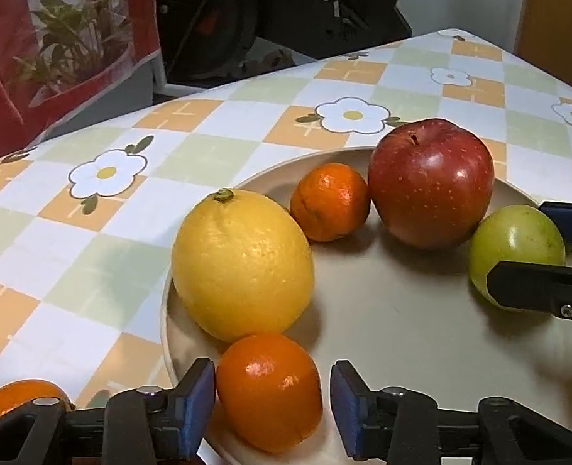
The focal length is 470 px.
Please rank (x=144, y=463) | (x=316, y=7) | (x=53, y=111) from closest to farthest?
(x=144, y=463) → (x=53, y=111) → (x=316, y=7)

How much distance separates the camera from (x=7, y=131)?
0.801 metres

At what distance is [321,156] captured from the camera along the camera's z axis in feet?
0.831

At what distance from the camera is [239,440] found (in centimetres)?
15.2

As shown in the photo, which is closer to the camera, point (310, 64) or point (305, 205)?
point (305, 205)

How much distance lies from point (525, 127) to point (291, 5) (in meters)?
0.915

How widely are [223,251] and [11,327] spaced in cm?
13.4

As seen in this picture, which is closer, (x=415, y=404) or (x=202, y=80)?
(x=415, y=404)

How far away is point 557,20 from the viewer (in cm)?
60.9

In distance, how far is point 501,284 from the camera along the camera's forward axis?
17.2cm

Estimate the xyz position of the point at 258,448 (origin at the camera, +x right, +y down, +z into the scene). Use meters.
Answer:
(-0.009, 0.075, 0.151)

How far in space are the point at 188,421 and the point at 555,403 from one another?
149 millimetres

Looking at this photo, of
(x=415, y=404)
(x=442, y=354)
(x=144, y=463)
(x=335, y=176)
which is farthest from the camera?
(x=335, y=176)

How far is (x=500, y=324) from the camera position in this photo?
0.650ft

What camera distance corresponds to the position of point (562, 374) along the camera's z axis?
0.172 m

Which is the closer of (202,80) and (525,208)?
(525,208)

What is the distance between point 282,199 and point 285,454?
0.428ft

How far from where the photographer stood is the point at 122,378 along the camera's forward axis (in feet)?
0.626

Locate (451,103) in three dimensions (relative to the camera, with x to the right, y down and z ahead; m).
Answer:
(0.133, -0.105, 0.354)

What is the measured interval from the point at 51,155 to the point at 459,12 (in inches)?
48.15

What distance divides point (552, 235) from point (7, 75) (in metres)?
0.927

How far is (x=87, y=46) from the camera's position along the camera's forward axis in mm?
938

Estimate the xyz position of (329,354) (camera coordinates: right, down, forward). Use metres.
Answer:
(0.018, 0.051, 0.192)
